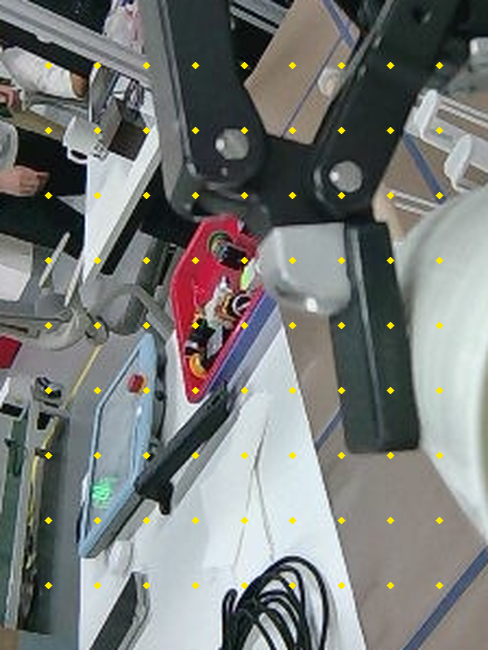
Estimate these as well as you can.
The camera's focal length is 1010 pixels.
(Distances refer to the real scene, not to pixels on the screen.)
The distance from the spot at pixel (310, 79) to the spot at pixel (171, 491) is 0.57 metres.
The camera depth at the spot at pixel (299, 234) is 0.17 metres.
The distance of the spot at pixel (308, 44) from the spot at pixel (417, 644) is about 0.81 metres.
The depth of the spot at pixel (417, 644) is 0.69 metres.
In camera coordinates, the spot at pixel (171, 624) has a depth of 1.25 metres.
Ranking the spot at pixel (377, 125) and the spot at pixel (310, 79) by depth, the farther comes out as the spot at pixel (310, 79).
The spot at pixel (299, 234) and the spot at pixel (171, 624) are 1.14 metres apart.
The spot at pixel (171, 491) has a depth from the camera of 1.38 metres.
